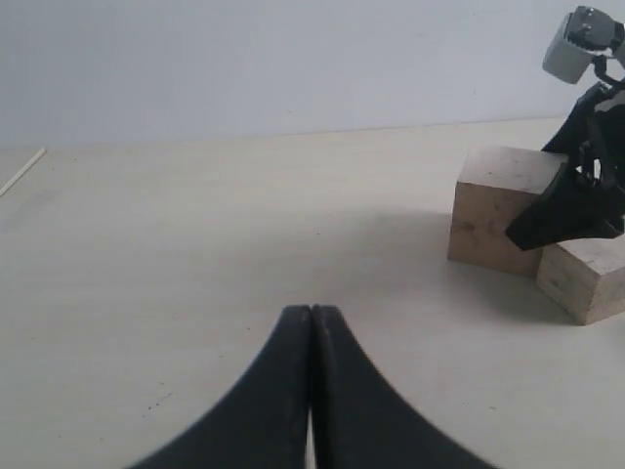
which farther the spot at (336,241) vs the spot at (490,238)	the spot at (336,241)
which farther the spot at (460,162) vs the big cube seen at (499,205)	the spot at (460,162)
which farther the spot at (23,355) vs the spot at (552,80)	the spot at (552,80)
lens-to-spot at (490,420) distance	28.9 centimeters
distance between the big cube seen at (499,205) and the spot at (134,405)	29.6 centimeters
